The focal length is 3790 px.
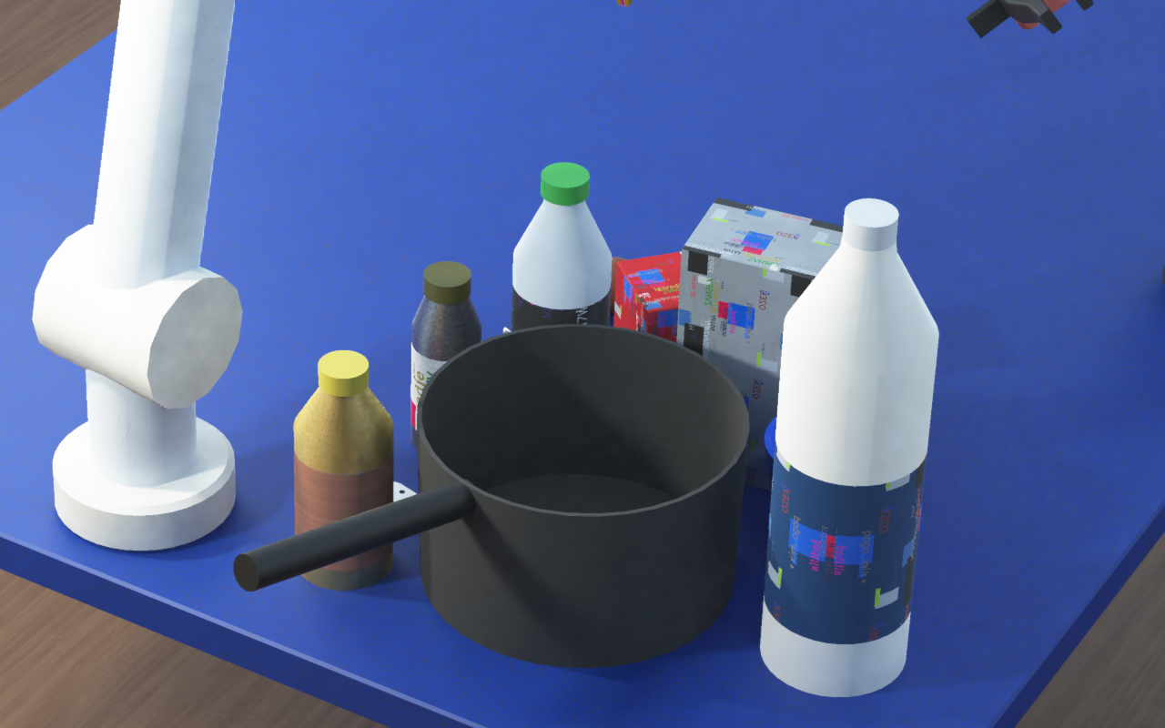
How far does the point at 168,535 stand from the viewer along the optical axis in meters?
2.330

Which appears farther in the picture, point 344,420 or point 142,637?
point 142,637

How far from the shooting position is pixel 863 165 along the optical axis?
2743 millimetres

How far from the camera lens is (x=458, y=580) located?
2259mm

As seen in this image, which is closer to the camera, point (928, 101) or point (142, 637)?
point (928, 101)

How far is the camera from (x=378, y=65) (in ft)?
9.313

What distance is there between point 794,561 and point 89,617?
1230 millimetres

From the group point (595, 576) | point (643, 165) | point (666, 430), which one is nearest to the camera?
point (595, 576)

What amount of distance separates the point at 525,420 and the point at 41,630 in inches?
39.94

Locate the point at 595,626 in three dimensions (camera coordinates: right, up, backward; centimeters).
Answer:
(0.8, -15.5, -223.9)

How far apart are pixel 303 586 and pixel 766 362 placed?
319 mm

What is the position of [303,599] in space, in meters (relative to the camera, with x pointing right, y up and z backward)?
(-0.170, -0.143, -2.304)

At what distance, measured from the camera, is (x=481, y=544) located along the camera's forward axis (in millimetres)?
2226

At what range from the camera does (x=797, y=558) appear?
2.197 m

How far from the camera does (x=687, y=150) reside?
275.2 cm

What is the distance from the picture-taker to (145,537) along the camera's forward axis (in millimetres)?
2326

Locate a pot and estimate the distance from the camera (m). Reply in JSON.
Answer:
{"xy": [562, 454], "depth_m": 2.403}

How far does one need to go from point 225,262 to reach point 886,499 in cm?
62.9
